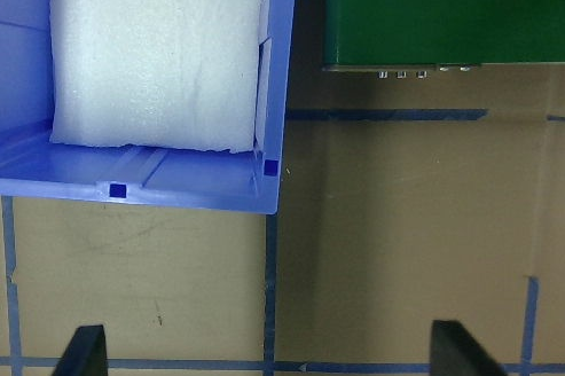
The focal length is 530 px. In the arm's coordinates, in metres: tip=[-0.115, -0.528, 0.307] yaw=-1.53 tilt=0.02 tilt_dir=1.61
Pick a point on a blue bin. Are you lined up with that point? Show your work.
Blue bin: pixel (9, 156)
Going straight down, the gripper lands at: (249, 206)
Offset right in the picture: about -0.165 m
Offset up in the picture: about 0.031 m
Picture right, in the arm's axes = (cos(yaw), sin(yaw)) = (cos(-1.53), sin(-1.53)) = (0.041, -0.999)
Picture up, in the arm's axes = (-sin(yaw), cos(yaw)) = (0.999, 0.041)
Move = offset right * picture right + offset up * picture up = -0.165 * (0.041, -0.999) + 0.031 * (0.999, 0.041) = (0.024, 0.166) m
Target = tip + move = (-0.115, -0.528) + (0.024, 0.166) = (-0.091, -0.362) m
Length of the move = sqrt(0.024^2 + 0.166^2) = 0.168 m
Lined up (within 0.02 m)? 0.168 >= 0.02, so no
